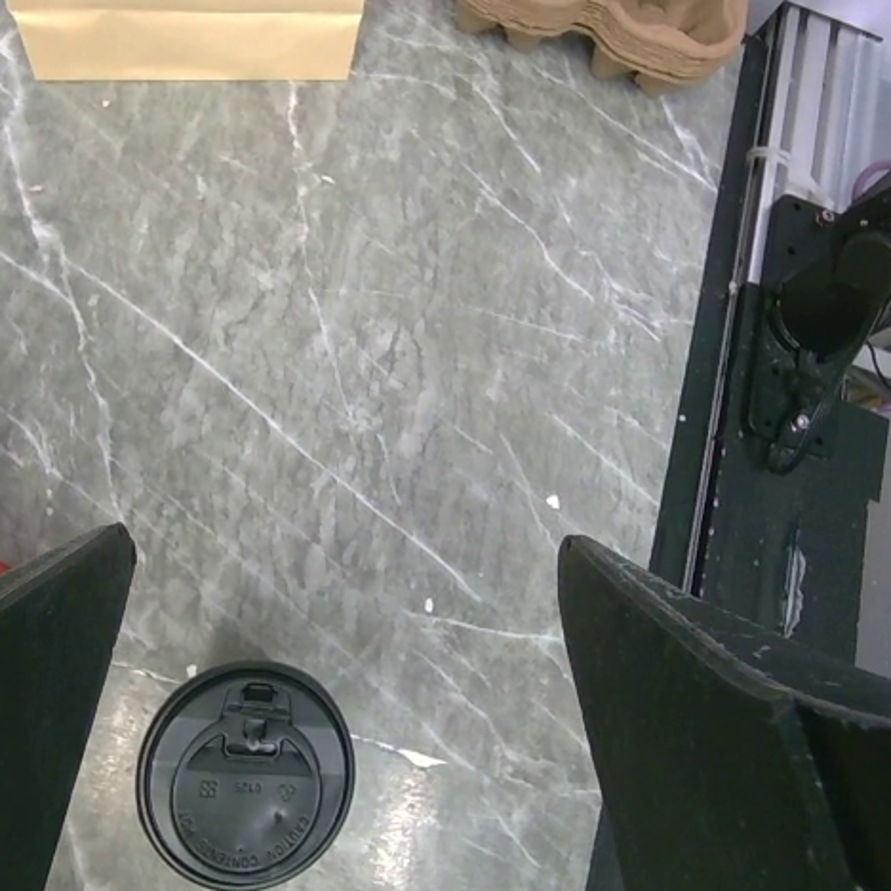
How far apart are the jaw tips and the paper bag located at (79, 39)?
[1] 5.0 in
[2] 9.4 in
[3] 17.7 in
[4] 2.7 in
[3] 17.7 in

